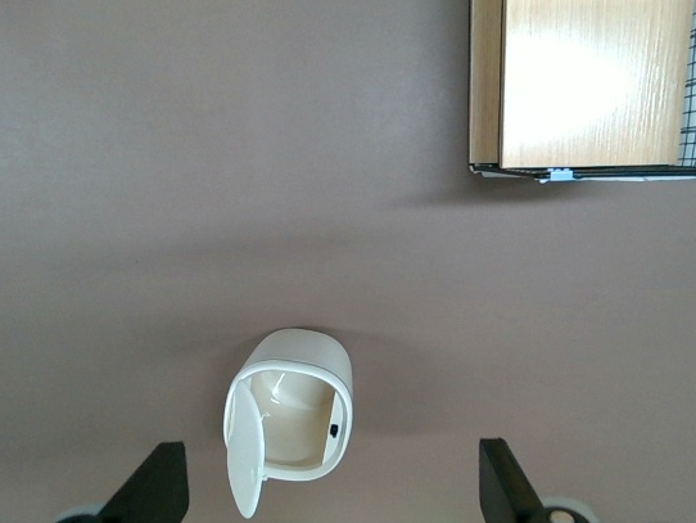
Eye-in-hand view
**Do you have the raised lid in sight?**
yes

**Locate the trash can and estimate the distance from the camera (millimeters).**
(306, 361), 516 mm

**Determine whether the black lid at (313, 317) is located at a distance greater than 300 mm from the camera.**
black lid not visible

